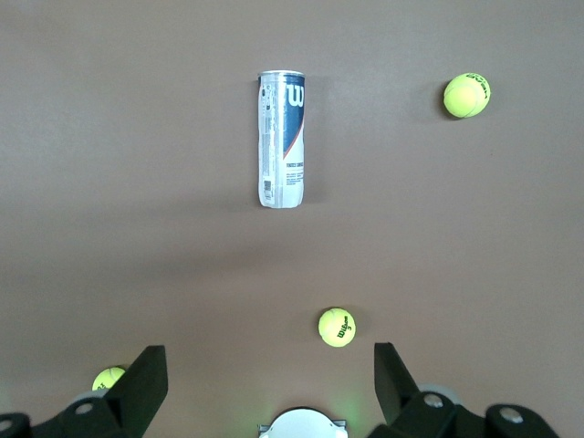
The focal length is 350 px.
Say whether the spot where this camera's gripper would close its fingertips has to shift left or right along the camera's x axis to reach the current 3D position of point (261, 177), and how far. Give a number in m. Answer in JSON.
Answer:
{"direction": "left", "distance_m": 0.043}

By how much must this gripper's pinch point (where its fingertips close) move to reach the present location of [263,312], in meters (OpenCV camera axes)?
(-0.050, 0.120, 0.527)

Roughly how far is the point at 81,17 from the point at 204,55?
8.16 inches

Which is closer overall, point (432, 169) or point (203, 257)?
point (432, 169)

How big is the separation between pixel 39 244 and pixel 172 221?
0.26 m

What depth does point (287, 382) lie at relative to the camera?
2.385 feet

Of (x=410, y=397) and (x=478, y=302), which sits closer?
(x=410, y=397)

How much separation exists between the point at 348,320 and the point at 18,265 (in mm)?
639

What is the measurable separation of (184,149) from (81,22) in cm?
25.8

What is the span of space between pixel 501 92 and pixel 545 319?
17.44 inches

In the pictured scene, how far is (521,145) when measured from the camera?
0.60 metres

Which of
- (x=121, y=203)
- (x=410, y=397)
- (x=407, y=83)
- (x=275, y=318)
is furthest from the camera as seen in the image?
(x=275, y=318)

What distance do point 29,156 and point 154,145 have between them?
0.752ft

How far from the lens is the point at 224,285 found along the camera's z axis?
0.68 m

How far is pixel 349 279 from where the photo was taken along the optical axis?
2.200ft

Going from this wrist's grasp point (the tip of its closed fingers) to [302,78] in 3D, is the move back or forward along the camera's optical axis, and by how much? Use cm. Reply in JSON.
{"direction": "forward", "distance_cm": 37.4}

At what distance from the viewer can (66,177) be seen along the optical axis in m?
0.64

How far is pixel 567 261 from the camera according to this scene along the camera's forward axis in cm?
65.3

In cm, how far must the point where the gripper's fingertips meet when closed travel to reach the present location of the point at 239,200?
49.4

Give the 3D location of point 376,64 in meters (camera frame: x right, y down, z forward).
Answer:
(0.136, -0.258, 0.580)

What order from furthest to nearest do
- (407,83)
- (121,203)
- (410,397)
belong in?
(121,203)
(407,83)
(410,397)

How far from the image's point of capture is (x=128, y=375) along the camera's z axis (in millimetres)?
127

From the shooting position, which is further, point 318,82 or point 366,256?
point 366,256

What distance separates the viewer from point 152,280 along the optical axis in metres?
0.68

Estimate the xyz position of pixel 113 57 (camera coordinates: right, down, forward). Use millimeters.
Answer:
(-302, -272, 585)

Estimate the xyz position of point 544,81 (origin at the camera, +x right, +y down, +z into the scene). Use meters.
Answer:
(0.415, -0.230, 0.580)

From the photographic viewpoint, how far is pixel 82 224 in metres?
0.66
